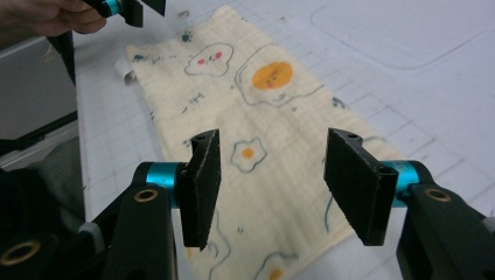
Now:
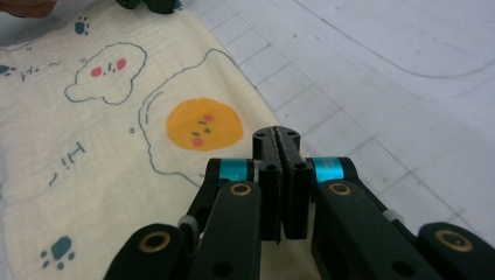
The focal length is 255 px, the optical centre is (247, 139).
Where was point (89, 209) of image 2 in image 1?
[210, 121]
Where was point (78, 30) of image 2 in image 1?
[184, 39]
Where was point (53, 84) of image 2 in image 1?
[174, 66]
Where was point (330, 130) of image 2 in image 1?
[345, 83]
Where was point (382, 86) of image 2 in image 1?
[371, 65]
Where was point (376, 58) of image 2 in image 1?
[369, 54]
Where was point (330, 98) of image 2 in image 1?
[345, 70]
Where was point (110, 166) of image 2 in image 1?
[220, 103]
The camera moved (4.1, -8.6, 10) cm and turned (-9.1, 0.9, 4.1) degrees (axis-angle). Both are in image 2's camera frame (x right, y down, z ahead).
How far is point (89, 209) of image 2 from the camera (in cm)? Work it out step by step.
In image 1: (210, 121)
Lens distortion: small
With the camera's turn undone = (210, 121) rotated by (9.1, -0.9, -4.1) degrees = (202, 82)
Parallax in y = 82 − 209 = -127 px
Pixels from centre = 82 − 139 = -57 px
Depth = (focal length × move down − pixels from centre × move ahead) / parallax = (255 × (-8.6) − (-57) × 10) / (-127) = (-2193 − (-570)) / (-127) = -1623 / (-127) = 12.8 cm
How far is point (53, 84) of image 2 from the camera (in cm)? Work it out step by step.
In image 1: (174, 66)
Lens distortion: small
With the camera's turn undone = (174, 66) rotated by (9.1, -0.9, -4.1) degrees = (158, 25)
Parallax in x = 158 − 53 = 105 px
Pixels from centre = 158 − 247 = -89 px
Depth = (focal length × move right − pixels from centre × move ahead) / parallax = (255 × 4.1 − (-89) × 10) / 105 = (1045.5 − (-890)) / 105 = 1935.5 / 105 = 18.4 cm
